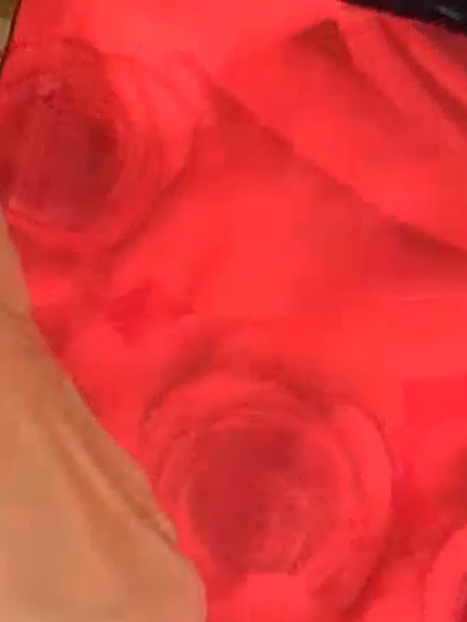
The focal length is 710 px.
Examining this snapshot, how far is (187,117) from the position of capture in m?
0.23

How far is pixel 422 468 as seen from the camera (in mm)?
212

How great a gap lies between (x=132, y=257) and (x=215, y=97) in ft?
0.20

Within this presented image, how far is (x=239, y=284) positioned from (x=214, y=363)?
25 mm

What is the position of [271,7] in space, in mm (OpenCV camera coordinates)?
(13, -106, 241)

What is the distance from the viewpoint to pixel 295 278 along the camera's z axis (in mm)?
219

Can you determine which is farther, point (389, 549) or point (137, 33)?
point (137, 33)

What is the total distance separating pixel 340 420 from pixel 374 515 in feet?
0.09

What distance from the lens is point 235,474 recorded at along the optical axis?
0.694 ft

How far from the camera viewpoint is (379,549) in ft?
0.68

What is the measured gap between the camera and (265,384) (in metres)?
0.21

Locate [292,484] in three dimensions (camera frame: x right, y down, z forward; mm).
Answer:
(17, 49, 211)

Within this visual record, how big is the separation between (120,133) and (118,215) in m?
0.03

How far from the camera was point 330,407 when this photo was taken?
8.44 inches

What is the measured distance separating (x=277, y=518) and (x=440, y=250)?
3.73 inches

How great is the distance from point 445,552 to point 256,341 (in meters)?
0.08

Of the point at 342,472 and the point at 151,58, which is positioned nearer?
the point at 342,472

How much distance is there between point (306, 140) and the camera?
0.752 ft

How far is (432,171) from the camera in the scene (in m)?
0.23

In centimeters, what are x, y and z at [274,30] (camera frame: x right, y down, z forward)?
(1.4, -9.7, 23.9)
